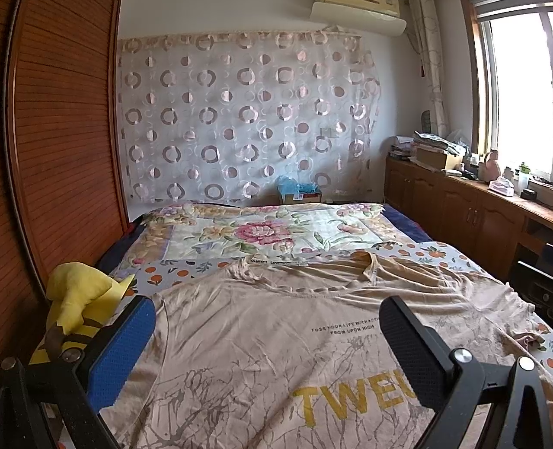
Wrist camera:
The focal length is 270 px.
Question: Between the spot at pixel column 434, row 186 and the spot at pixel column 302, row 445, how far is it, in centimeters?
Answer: 193.9

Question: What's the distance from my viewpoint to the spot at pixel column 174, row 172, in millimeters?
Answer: 2040

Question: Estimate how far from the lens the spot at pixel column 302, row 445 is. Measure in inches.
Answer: 6.7

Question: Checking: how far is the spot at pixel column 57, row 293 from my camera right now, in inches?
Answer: 16.7

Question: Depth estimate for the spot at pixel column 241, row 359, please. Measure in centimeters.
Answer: 27.3

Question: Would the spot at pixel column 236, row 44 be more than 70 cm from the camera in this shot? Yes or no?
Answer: Yes.

